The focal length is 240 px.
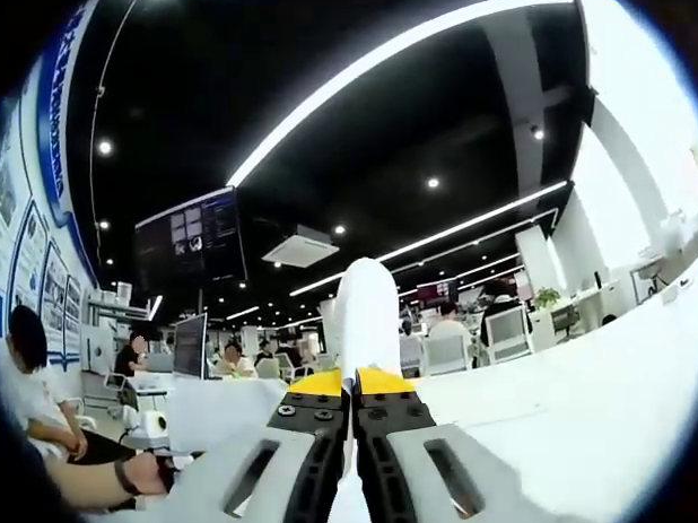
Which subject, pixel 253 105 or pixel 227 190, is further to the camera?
pixel 253 105

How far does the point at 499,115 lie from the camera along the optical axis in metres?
1.98

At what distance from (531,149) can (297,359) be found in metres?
5.37

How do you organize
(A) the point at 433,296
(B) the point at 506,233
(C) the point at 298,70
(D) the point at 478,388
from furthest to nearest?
(B) the point at 506,233, (A) the point at 433,296, (C) the point at 298,70, (D) the point at 478,388

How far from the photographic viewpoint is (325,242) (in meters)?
3.77

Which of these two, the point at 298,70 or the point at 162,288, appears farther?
the point at 298,70

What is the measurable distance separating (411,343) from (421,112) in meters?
3.39

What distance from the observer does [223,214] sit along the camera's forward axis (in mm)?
785

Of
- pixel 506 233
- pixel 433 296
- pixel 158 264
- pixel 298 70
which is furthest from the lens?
pixel 506 233

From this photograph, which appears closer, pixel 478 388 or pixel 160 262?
pixel 478 388

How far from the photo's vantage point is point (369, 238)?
445.2cm

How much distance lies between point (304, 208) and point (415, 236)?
7.632 ft

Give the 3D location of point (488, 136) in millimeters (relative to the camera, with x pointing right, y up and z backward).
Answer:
(1746, 1578, -2312)

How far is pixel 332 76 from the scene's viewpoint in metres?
1.28

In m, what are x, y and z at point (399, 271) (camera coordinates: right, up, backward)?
(1.256, -0.254, -5.875)

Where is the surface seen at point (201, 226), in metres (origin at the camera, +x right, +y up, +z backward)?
(-0.564, 0.135, -0.781)

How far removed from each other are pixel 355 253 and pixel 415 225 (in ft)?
4.52

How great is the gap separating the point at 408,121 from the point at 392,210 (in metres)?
1.69

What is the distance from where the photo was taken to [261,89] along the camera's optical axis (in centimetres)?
160.6

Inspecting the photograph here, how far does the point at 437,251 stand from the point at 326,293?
281.1 cm

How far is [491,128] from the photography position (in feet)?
7.16

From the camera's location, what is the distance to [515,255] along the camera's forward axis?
527.6cm

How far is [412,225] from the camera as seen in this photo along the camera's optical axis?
4.22 m
